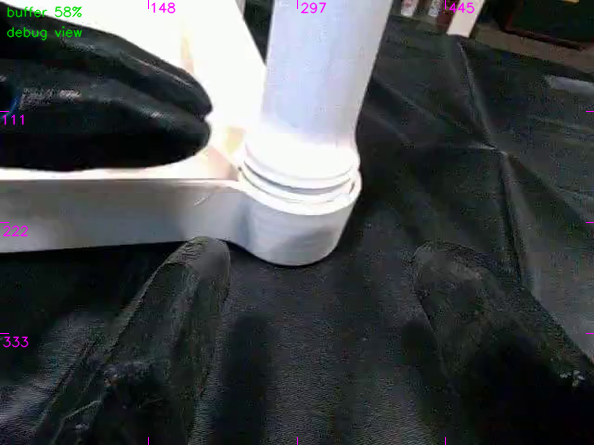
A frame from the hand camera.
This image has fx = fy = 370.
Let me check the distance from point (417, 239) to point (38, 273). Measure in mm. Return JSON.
{"result_mm": 183}
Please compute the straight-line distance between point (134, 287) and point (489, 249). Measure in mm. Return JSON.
{"result_mm": 185}
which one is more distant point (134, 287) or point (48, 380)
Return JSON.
{"result": "point (134, 287)"}
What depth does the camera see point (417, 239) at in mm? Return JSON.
{"result_mm": 202}
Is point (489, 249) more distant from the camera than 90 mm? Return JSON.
{"result": true}
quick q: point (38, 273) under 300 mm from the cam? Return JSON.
{"result": true}
